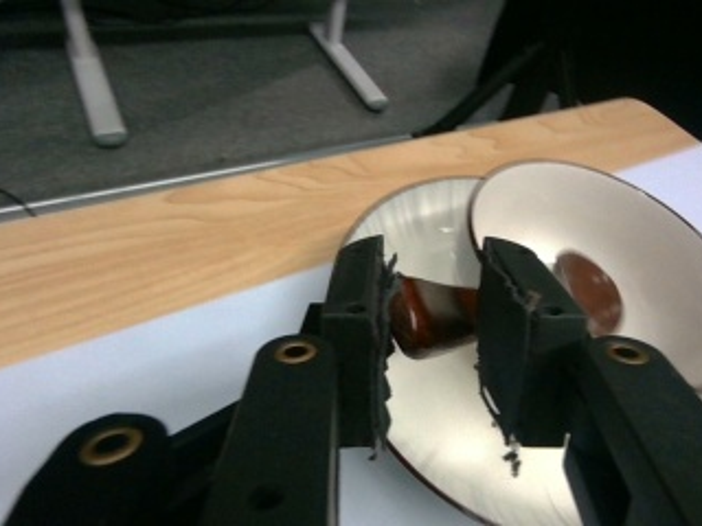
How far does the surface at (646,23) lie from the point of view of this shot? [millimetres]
986 mm
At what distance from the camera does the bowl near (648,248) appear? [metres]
0.206 m
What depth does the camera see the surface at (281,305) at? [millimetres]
224 mm
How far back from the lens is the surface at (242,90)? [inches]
56.8 in
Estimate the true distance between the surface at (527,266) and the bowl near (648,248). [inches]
6.0 in
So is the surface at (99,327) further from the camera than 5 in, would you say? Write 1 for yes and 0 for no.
1
